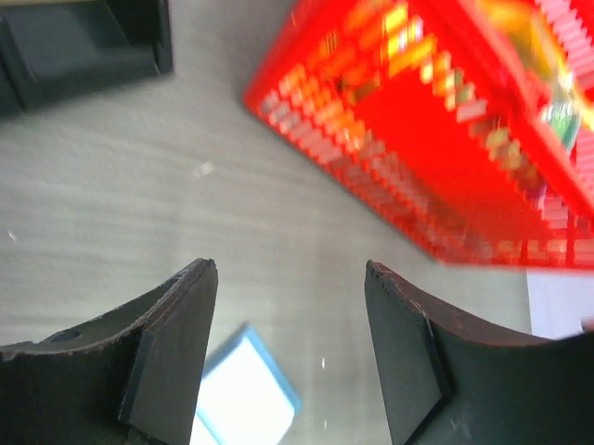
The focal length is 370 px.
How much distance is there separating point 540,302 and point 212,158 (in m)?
0.698

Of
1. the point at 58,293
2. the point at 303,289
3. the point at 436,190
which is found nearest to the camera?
the point at 58,293

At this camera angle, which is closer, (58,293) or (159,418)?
(159,418)

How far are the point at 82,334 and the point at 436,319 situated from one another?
76mm

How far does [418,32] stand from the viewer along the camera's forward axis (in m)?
0.226

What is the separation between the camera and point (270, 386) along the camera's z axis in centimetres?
34.3

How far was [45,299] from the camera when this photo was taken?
0.262 m

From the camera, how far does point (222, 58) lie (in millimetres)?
383

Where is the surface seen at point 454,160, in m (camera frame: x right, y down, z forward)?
(0.138, -0.056, 0.320)

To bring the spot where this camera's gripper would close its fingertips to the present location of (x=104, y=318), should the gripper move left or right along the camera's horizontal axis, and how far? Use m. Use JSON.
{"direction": "left", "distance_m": 0.043}

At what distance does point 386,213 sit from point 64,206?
34.2 centimetres

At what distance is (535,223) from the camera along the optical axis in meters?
0.352

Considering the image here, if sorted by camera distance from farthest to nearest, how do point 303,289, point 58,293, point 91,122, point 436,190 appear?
point 303,289 → point 436,190 → point 91,122 → point 58,293

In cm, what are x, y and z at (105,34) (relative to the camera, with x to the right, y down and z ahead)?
(-16.6, -16.4, 31.1)

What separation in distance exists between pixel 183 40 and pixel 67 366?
1.244ft

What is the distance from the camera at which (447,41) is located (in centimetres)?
21.9

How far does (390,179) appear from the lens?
0.389m

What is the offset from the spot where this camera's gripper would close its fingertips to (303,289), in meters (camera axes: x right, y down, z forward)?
(0.009, 0.052, 0.245)

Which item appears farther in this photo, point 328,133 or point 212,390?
point 328,133

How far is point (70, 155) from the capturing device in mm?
286

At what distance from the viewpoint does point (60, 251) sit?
0.272m

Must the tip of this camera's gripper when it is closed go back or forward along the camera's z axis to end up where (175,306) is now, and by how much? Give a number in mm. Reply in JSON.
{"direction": "back", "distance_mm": 52}

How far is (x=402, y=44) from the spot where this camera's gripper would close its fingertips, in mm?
181

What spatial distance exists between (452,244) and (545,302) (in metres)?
0.399

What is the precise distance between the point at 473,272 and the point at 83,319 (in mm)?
558

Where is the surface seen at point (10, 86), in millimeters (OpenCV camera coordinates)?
(-185, -89, 232)
